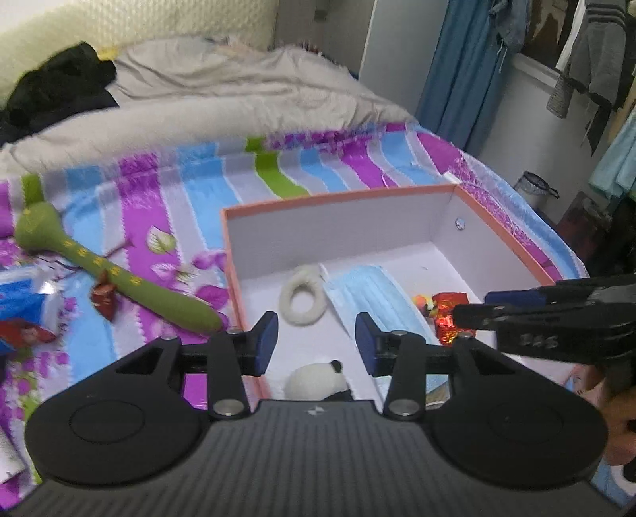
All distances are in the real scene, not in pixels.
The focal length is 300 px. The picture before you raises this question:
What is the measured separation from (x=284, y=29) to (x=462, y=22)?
1.337 metres

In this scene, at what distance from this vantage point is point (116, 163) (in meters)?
0.441

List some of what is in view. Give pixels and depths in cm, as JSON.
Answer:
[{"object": "bedspread", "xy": [167, 187], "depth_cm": 47.4}]

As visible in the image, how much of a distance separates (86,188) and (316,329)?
480 millimetres

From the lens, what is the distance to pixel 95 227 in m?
0.390

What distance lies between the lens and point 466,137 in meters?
1.998

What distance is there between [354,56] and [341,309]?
74.01 inches

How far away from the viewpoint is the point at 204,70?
748 mm

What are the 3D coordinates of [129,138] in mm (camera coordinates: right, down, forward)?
(-359, -212, 459)

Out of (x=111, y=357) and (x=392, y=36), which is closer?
(x=111, y=357)

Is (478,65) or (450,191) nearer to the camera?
(450,191)

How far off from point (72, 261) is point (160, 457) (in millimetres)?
440

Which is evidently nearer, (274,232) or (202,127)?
(274,232)

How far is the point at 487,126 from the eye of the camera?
1.900 metres

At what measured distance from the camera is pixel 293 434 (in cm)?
5.1

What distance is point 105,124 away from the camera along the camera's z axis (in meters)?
0.462

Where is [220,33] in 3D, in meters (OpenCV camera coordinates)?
(-0.573, -1.286, 1.359)

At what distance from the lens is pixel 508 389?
0.190 feet
